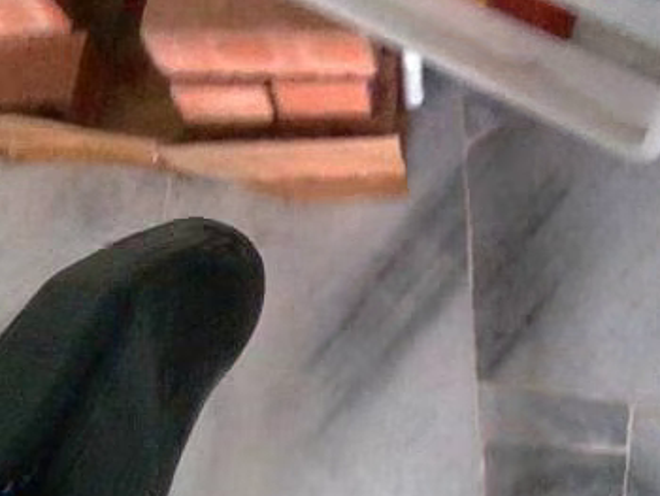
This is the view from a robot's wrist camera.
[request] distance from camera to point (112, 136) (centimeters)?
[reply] 77.4 centimeters
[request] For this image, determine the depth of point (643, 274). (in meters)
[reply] 0.694 meters
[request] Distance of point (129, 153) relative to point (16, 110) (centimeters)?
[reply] 13.1 centimeters
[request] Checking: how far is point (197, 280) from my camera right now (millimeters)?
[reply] 87 millimeters
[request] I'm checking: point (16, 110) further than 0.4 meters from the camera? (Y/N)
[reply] Y
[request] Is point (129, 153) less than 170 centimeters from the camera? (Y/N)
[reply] Y
